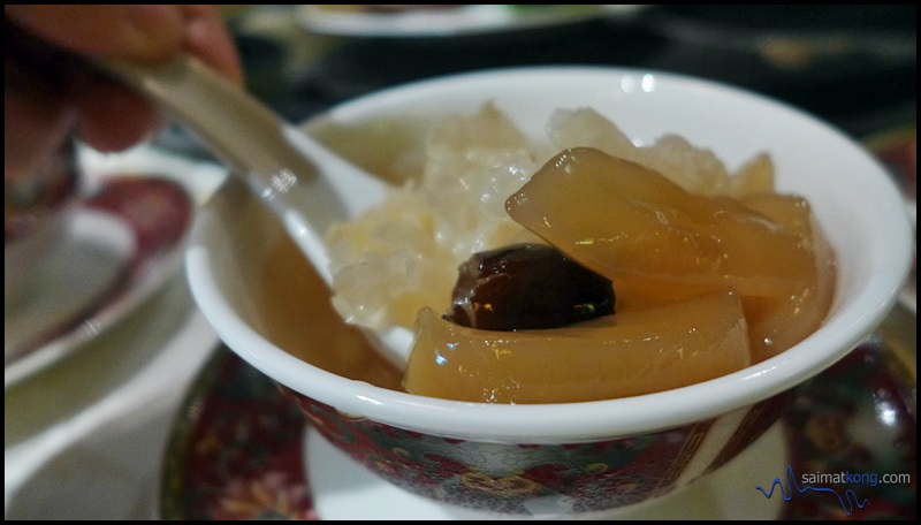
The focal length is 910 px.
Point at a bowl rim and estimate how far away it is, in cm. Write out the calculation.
Position in the image: (583, 411)
Edges: (220, 336), (893, 302)
Apparent span = √((893 − 220)² + (336 − 302)²) = 674 px
True span ≈ 9.2 cm
Depth = focal length × true span / apparent span = 910 × 9.2 / 674 = 12.4 cm
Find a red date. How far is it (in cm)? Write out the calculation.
Position in the image: (527, 290)
Edges: (454, 290), (613, 290)
Apparent span = 613 − 454 = 159 px
True span ≈ 2.5 cm
Depth = focal length × true span / apparent span = 910 × 2.5 / 159 = 14.3 cm
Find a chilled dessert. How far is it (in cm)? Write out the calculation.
Position in the image: (583, 264)
Edges: (334, 260), (831, 267)
Apparent span = √((831 − 334)² + (267 − 260)²) = 497 px
True span ≈ 7.9 cm
Depth = focal length × true span / apparent span = 910 × 7.9 / 497 = 14.5 cm
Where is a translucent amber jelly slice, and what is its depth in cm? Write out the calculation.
Position in the image: (580, 356)
Edges: (408, 370), (746, 339)
Apparent span = √((746 − 408)² + (370 − 339)²) = 339 px
True span ≈ 4.9 cm
Depth = focal length × true span / apparent span = 910 × 4.9 / 339 = 13.2 cm
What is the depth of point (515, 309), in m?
0.142
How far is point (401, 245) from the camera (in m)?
0.159
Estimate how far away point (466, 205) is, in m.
0.158
